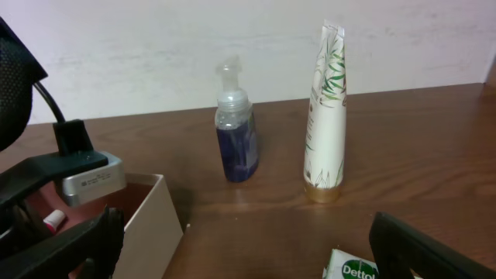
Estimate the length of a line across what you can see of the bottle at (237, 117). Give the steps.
True span ≈ 5.4 cm
Opposite edges: (214, 121), (253, 116)
Span in the image = √((253 − 214)² + (121 − 116)²) = 39 px
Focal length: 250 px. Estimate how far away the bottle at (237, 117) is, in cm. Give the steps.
Distance from the camera = focal length × true span ÷ span in the image = 250 × 5.4 ÷ 39 = 34.6 cm
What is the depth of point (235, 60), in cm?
54.3
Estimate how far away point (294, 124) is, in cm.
50.3
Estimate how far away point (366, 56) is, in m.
0.543
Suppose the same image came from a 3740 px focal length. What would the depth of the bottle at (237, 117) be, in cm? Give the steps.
Distance from the camera = focal length × true span ÷ span in the image = 3740 × 5.4 ÷ 39 = 517.8 cm
